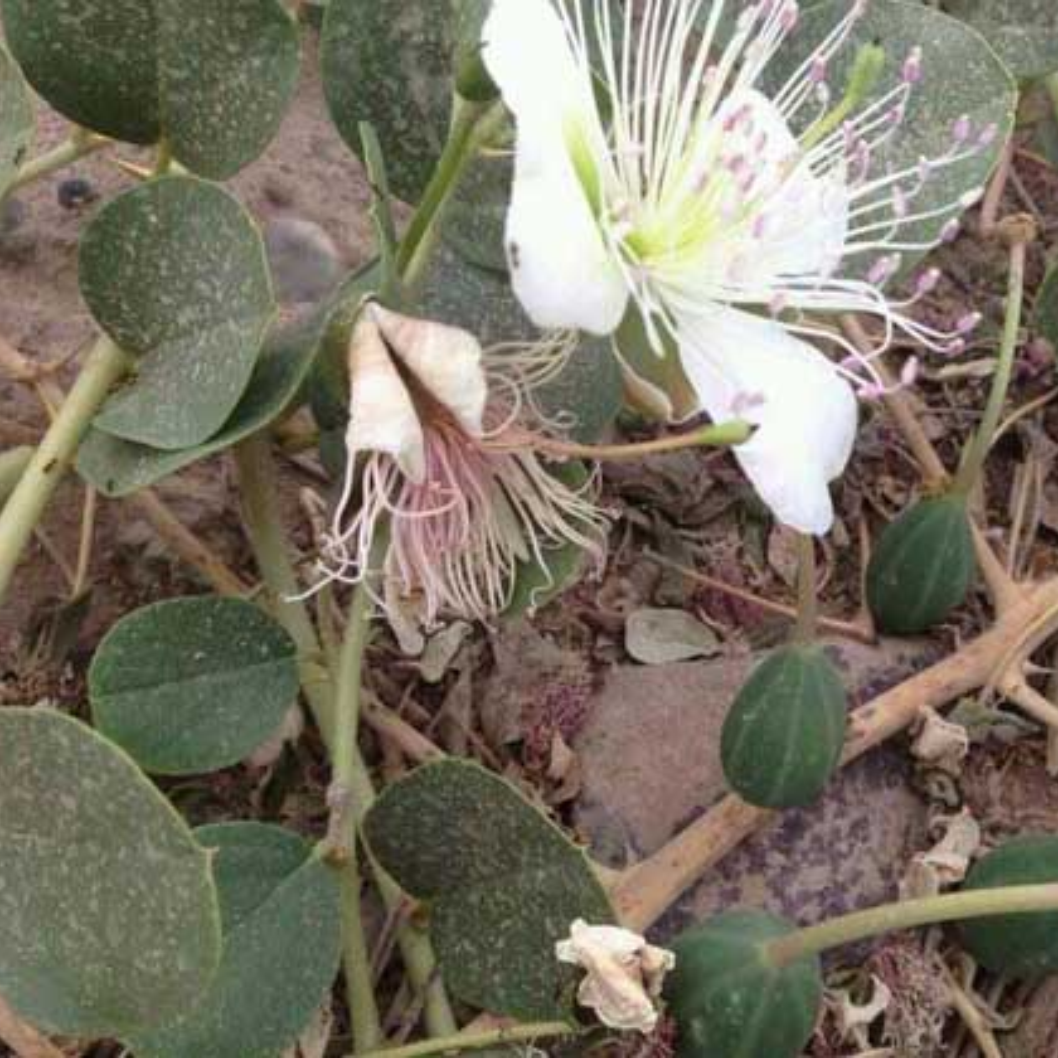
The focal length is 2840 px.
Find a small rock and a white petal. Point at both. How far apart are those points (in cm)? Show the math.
Small rock: pixel (688, 779), depth: about 46.6 cm
White petal: pixel (774, 406), depth: about 39.5 cm
Gap in the image plane: about 6.0 cm
Depth gap = 46.6 - 39.5 = 7.1 cm
Total distance = sqrt(gap in the image plane^2 + depth gap^2) = sqrt(6.0^2 + 7.1^2) = 9.3 cm
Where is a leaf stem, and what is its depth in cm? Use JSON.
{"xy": [321, 696], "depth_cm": 44.7}
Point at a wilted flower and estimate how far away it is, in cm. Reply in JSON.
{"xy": [444, 477], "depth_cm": 39.9}
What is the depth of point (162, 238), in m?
0.404
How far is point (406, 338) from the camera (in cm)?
37.5
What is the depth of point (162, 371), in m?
0.410
